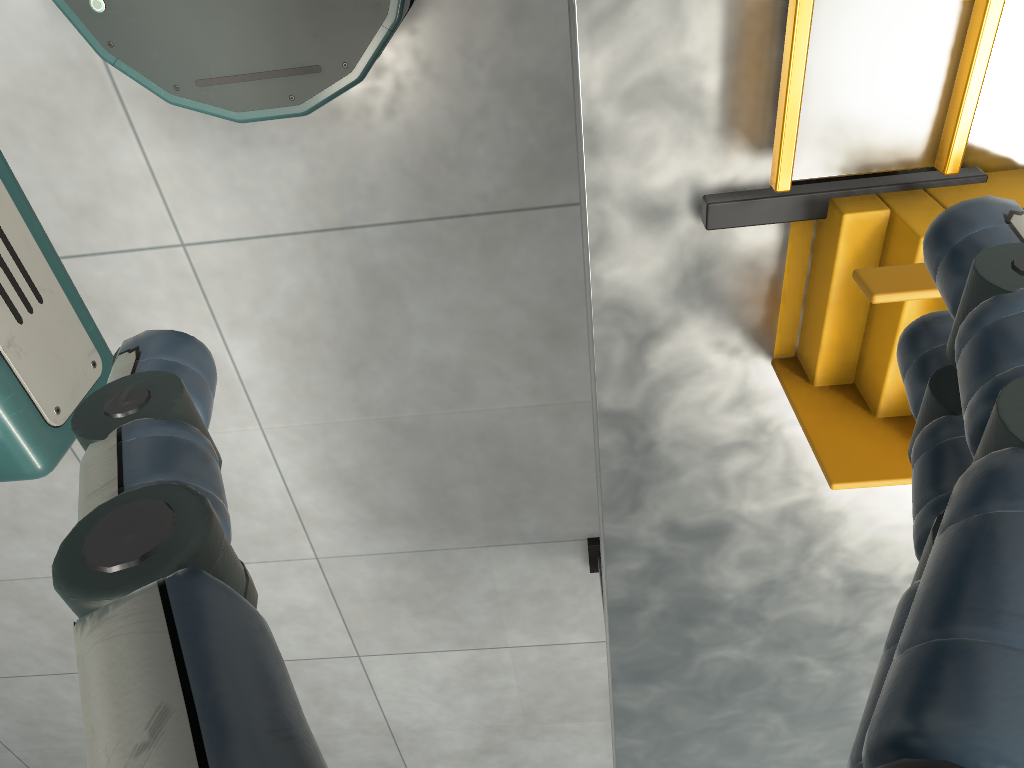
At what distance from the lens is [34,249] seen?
307 millimetres

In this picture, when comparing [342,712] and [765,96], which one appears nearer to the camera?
[765,96]

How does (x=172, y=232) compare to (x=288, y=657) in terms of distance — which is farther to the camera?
(x=288, y=657)

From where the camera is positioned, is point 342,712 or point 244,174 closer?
point 244,174

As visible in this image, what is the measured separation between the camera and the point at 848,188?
1.555 feet

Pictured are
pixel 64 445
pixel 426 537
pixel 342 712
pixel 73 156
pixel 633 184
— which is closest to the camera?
pixel 64 445

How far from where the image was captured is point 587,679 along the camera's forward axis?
246.6 cm

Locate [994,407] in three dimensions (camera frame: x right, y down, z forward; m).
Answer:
(0.046, 0.002, 0.069)

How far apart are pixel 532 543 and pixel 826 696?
1.21 meters

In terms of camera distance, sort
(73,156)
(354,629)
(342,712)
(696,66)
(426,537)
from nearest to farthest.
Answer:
(696,66) < (73,156) < (426,537) < (354,629) < (342,712)

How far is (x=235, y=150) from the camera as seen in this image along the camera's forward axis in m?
1.36

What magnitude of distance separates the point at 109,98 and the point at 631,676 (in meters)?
1.31

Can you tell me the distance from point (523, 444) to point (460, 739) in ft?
4.96

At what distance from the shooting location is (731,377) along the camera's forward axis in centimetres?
58.5

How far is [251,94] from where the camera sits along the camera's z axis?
106.8 centimetres

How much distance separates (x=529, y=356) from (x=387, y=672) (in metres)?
1.39

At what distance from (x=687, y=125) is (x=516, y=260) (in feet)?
3.44

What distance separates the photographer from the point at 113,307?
157.7 cm

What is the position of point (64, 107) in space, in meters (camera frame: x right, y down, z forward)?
(-0.816, -0.504, 1.319)

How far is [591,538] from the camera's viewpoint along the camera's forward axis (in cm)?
202.1

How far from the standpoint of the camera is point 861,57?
0.41 metres

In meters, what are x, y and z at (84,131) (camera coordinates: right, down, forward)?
(-0.795, -0.469, 1.345)

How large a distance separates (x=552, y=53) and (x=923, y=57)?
3.104 feet
